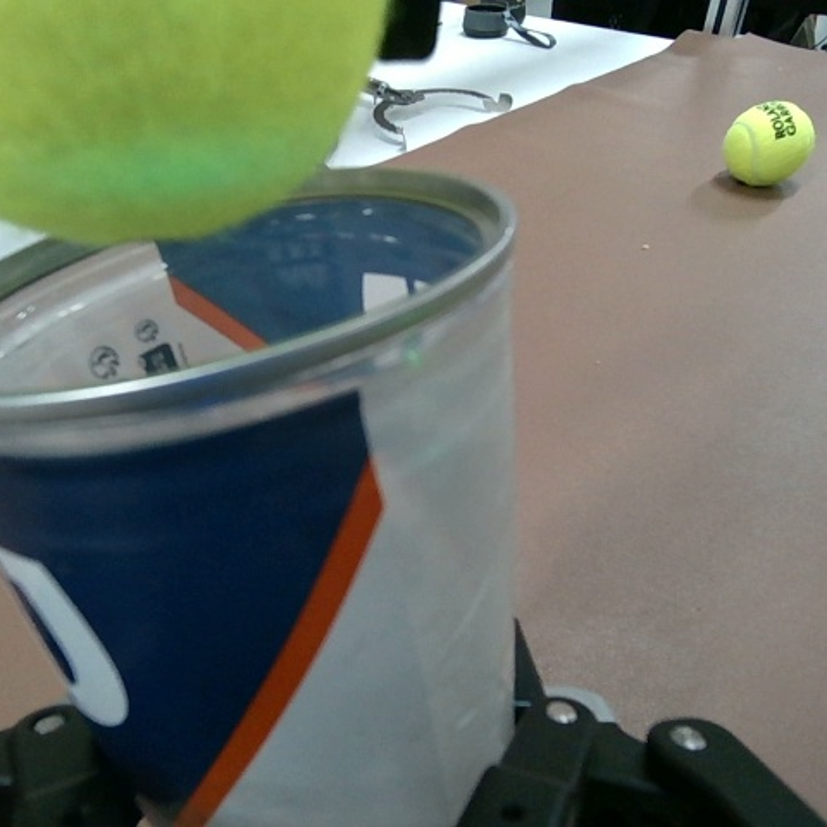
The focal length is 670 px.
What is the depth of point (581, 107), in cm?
75.7
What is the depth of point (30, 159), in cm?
7.4
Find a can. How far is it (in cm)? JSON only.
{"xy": [224, 448], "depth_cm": 6.3}
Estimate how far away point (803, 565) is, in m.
0.290
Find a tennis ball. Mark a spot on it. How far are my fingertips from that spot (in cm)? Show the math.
Where the fingertips would meet: pixel (357, 673), depth ≈ 16.4 cm
Tennis ball: pixel (771, 138), depth ≈ 54.9 cm
Ahead = object depth - fingertip depth = 54.9 - 16.4 = 38.5 cm
Right of the fingertips ≈ 31.8 cm
Down from the fingertips ≈ -29.6 cm
Distance = sqrt(ahead^2 + right^2 + down^2) = sqrt(38.5^2 + 31.8^2 + (-29.6)^2) = 58.0 cm
